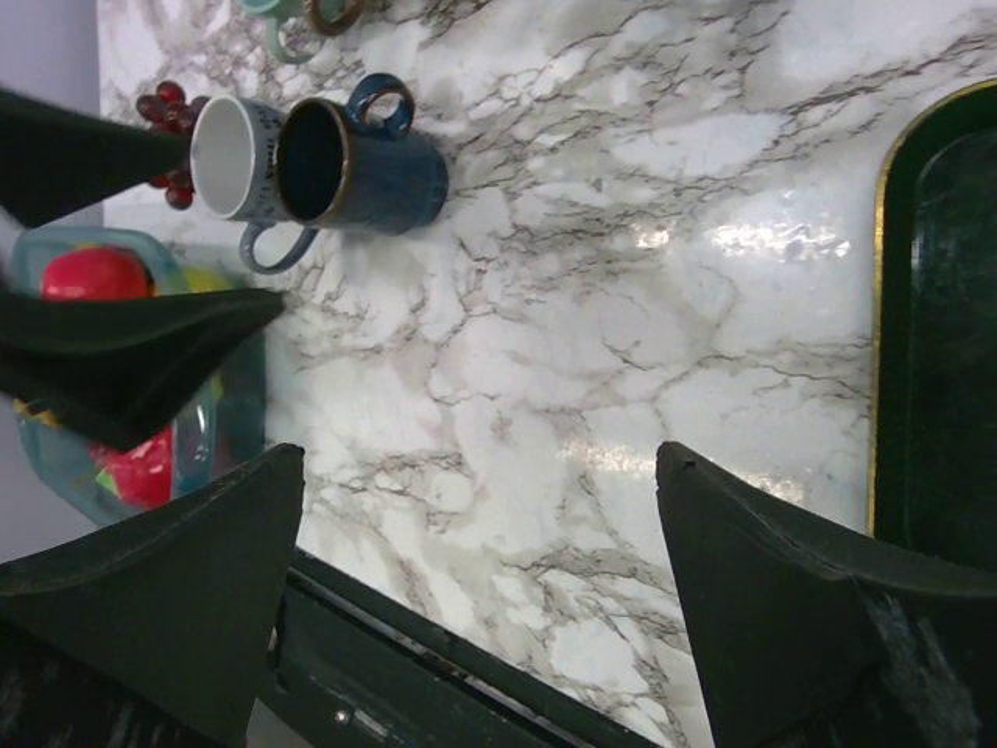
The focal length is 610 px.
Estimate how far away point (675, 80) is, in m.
0.273
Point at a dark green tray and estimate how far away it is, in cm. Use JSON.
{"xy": [932, 463], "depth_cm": 22.3}
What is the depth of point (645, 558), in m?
0.303
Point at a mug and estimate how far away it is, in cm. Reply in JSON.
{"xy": [351, 170], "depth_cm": 29.5}
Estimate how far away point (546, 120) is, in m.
0.316
